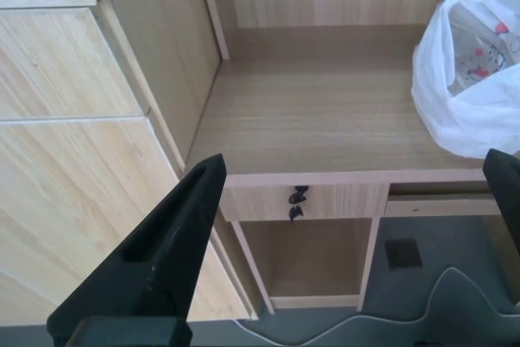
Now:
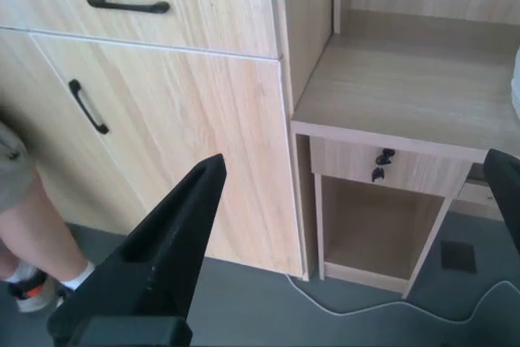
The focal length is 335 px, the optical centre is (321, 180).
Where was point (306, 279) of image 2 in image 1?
[255, 318]
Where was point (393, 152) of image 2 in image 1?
[307, 188]
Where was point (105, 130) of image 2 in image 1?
out of view
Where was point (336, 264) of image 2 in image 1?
[282, 297]
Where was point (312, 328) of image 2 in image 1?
out of view
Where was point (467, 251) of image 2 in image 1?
[410, 246]
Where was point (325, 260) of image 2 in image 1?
[270, 295]
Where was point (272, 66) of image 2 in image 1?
[139, 124]
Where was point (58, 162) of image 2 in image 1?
out of view
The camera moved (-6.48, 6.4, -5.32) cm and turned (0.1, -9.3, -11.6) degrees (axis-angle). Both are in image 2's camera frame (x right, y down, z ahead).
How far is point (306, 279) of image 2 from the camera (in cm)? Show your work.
In image 1: (255, 318)
Lens distortion: small
With the camera's turn undone = (255, 318) rotated by (-0.1, 9.3, 11.6) degrees = (284, 305)
Disparity in y = 305 − 279 = 26 px
Pixels from centre = 305 − 180 = 125 px
Depth = (focal length × move down − pixels from centre × move ahead) ÷ disparity = (335 × 6.4 − 125 × (-5.32)) ÷ 26 = (2144 − (-665)) ÷ 26 = 2809 ÷ 26 = 108.0 cm
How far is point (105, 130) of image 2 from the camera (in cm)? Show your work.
In image 1: out of view, so can't triangulate
Depth ≈ 68.6 cm
